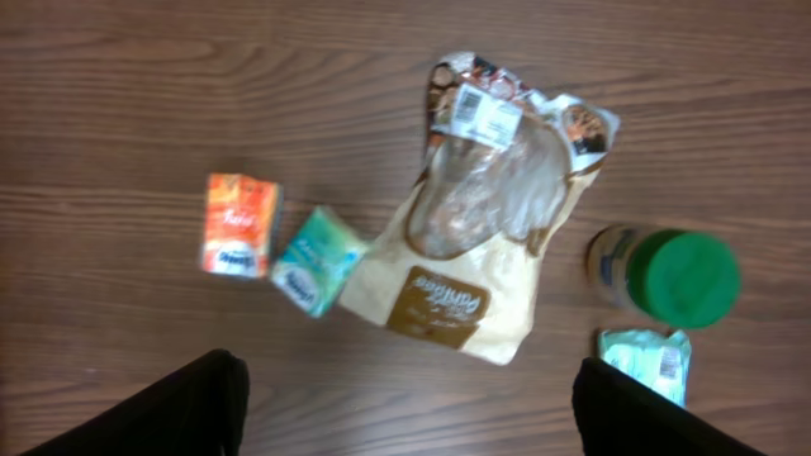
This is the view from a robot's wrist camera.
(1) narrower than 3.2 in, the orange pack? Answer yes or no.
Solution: yes
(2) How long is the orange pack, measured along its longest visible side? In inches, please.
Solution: Measured end to end, the orange pack is approximately 3.0 in.
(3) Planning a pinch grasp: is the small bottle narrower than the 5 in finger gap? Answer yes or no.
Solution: yes
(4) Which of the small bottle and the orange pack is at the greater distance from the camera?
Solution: Seen from the camera, of the small bottle and the orange pack the further one is the orange pack.
